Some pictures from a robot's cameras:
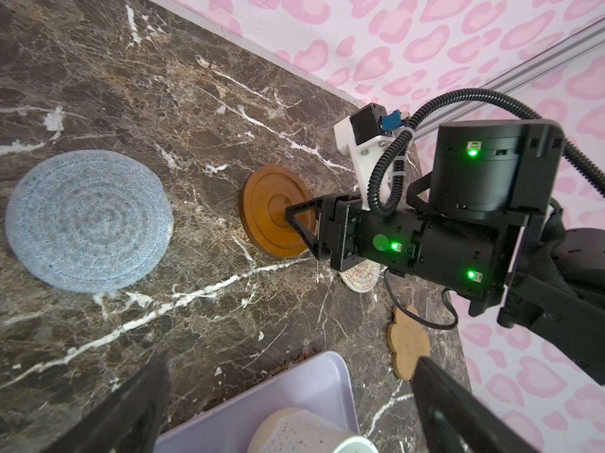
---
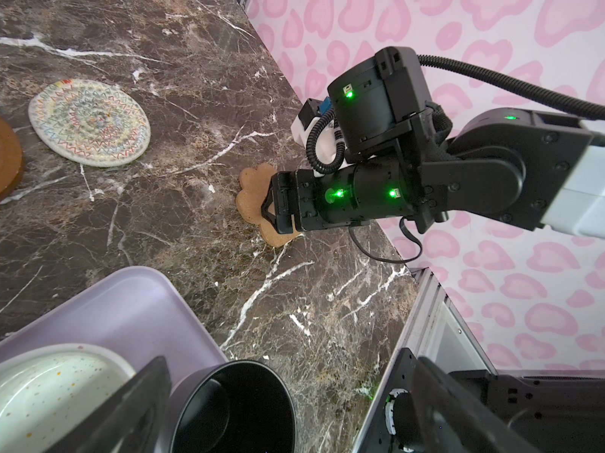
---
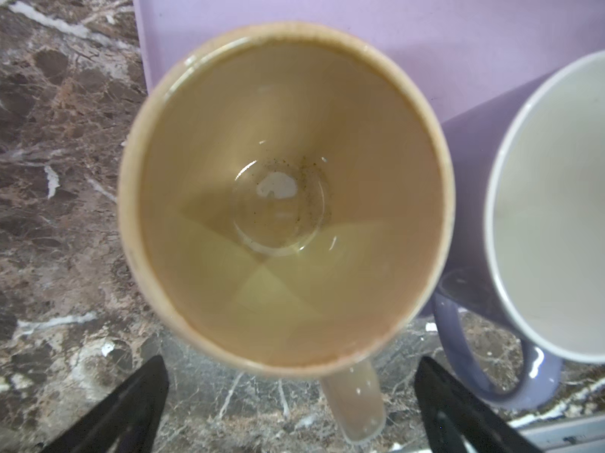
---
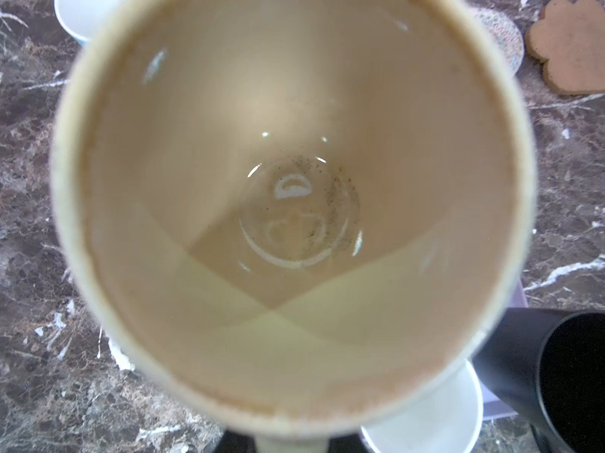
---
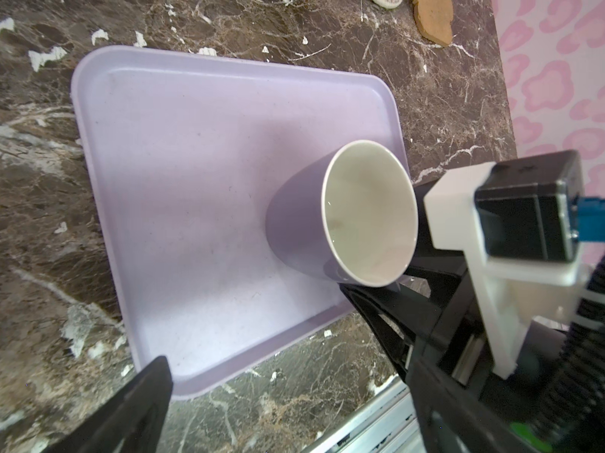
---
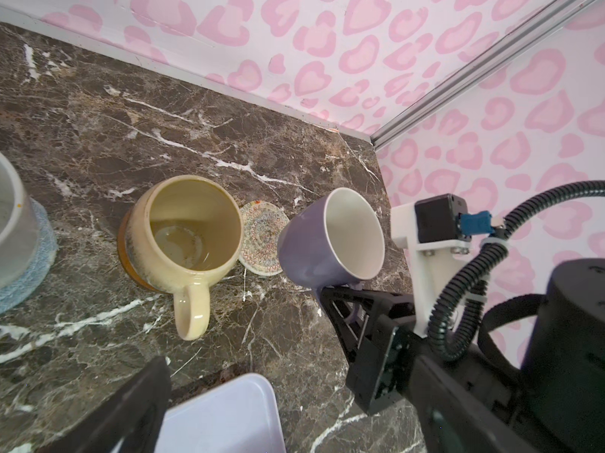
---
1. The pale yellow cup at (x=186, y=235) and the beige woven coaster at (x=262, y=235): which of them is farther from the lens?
The beige woven coaster
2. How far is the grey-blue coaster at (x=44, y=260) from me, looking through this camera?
0.211 m
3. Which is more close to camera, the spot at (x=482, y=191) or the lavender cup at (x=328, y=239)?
The lavender cup at (x=328, y=239)
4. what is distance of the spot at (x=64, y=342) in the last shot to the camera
0.208 m
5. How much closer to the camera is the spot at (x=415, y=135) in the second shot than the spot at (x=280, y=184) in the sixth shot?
0.231 m
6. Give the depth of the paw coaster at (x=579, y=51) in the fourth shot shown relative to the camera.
0.323 m
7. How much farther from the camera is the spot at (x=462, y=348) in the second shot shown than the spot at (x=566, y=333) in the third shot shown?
0.475 m
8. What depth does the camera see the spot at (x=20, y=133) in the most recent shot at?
0.229 m
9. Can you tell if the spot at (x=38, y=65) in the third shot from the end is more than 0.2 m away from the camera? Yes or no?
Yes
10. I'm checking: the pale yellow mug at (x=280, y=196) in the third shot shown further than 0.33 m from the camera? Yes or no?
No
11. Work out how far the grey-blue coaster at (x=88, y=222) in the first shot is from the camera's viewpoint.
0.186 m
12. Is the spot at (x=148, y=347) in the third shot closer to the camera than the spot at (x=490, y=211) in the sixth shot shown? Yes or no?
Yes
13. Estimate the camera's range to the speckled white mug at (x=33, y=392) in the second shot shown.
0.179 m
